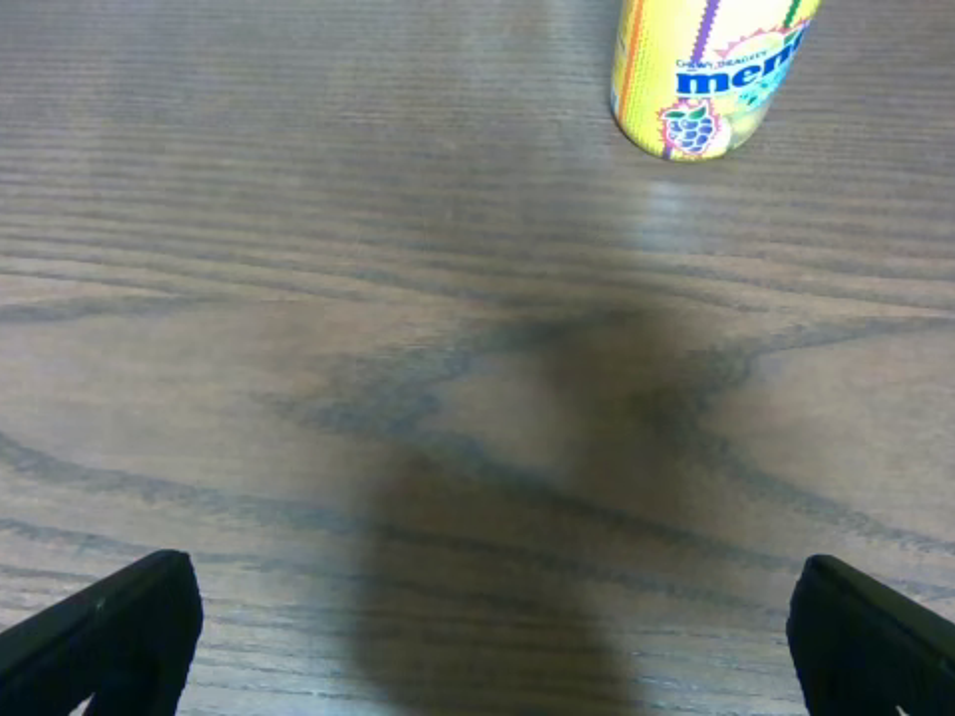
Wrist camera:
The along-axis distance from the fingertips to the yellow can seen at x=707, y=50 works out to 13.6 cm.
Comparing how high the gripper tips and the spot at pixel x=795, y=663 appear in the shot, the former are higher.
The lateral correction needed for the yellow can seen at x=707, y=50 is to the right.
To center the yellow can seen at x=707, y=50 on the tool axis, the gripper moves 6.4 cm to the right and 7.0 cm up.
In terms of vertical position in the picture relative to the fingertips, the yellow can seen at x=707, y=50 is further up.
